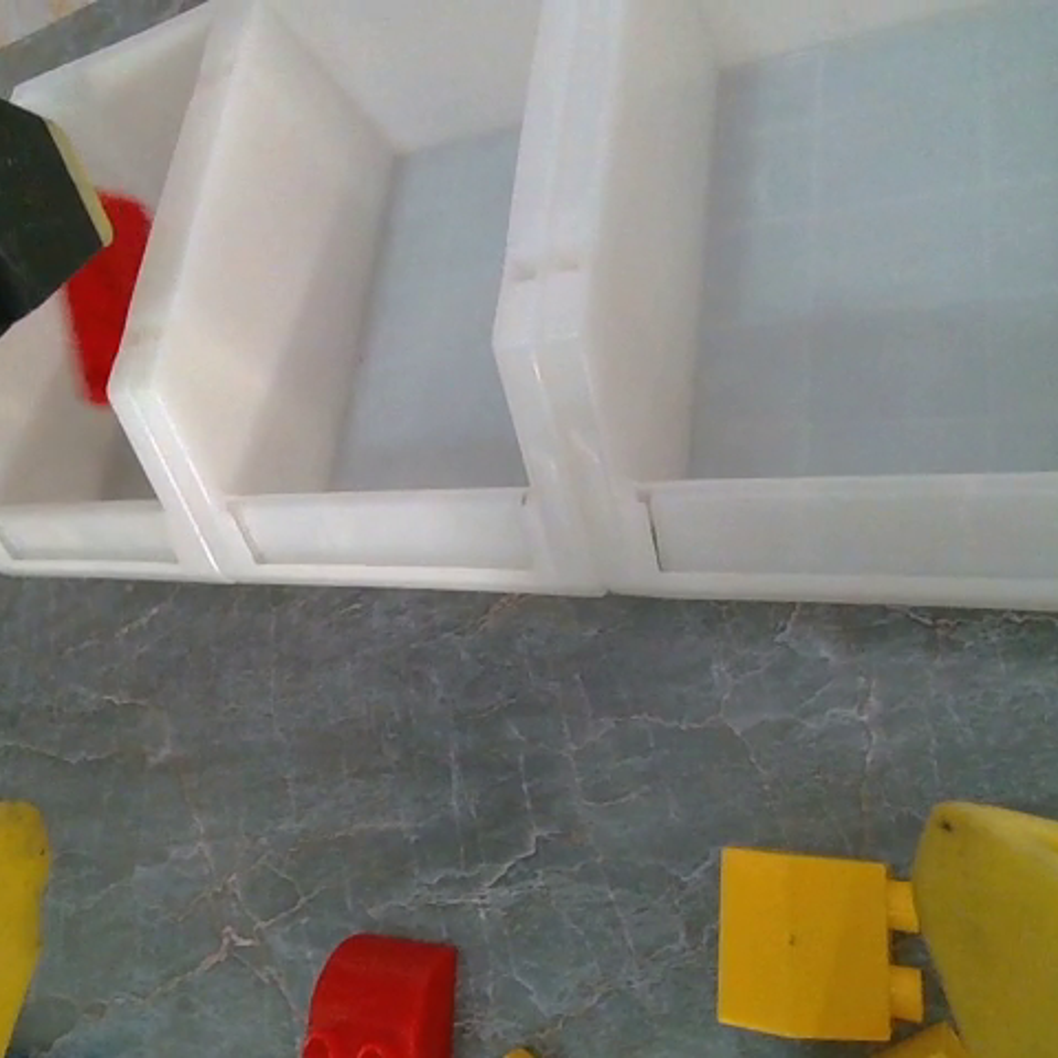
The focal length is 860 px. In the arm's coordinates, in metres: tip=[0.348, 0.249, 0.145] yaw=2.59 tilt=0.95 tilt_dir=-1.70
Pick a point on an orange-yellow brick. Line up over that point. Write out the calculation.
Orange-yellow brick: at (803, 944)
Going straight down, the gripper lands at: (723, 855)
Offset right in the picture ~ 0.013 m
Offset up in the picture ~ -0.017 m
Picture right, in the arm's axes = (cos(yaw), sin(yaw)) = (cos(2.59), sin(2.59)) = (-0.852, 0.524)
Picture up, in the arm's axes = (-sin(yaw), cos(yaw)) = (-0.524, -0.852)
Move = offset right * picture right + offset up * picture up = 0.013 * (-0.852, 0.524) + (-0.017) * (-0.524, -0.852) = (-0.002, 0.021) m
New position = tip + move = (0.348, 0.249) + (-0.002, 0.021) = (0.346, 0.270) m
Length of the move = sqrt((-0.002)**2 + 0.021**2) = 0.021 m
Lined up before moving (within 0.02 m)? 0.021 >= 0.02, so no
